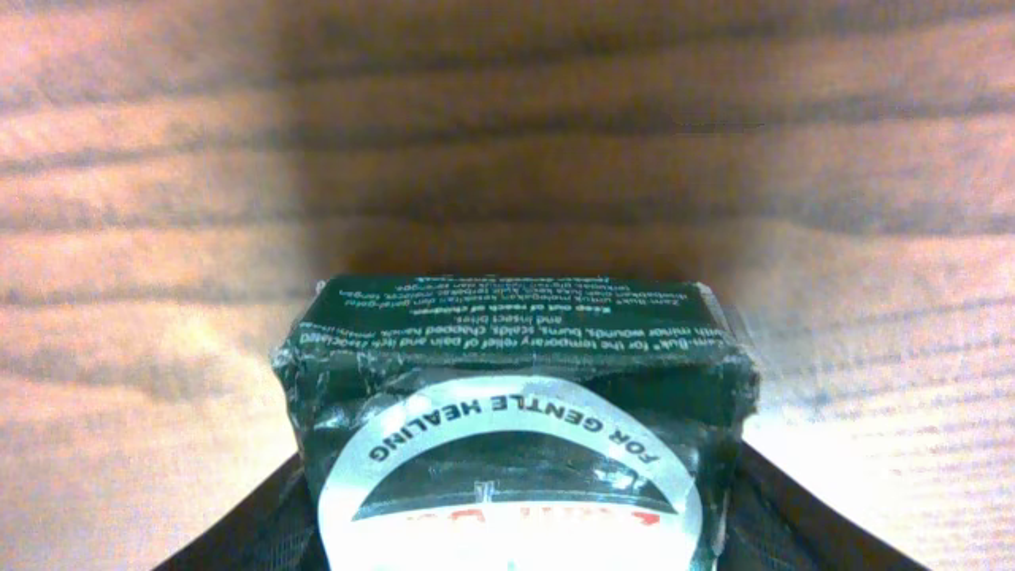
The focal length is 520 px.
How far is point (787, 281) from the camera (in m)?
0.083
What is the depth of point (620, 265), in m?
0.084
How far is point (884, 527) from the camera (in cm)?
10.3
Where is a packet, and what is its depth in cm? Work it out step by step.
Pixel: (519, 406)
Edges: (292, 422), (741, 422)
Span in the image = 741 − 292 = 449 px
Actual span ≈ 5.6 cm
Distance from the camera = focal length × actual span / span in the image = 520 × 5.6 / 449 = 6.5 cm
